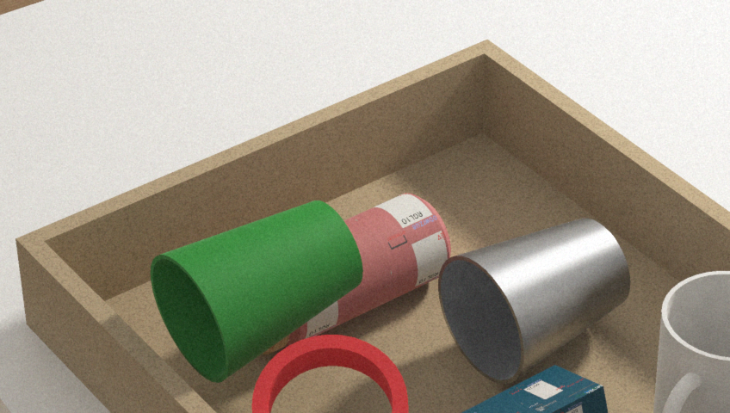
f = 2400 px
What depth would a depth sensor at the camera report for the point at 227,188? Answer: 1.68 meters
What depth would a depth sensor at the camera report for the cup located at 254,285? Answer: 1.49 meters
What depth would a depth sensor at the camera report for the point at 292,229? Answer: 1.52 meters
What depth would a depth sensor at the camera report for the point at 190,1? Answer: 1.97 meters
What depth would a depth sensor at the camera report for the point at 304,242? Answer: 1.52 meters
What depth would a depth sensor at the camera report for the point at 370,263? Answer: 1.61 meters
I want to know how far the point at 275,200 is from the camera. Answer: 1.71 meters
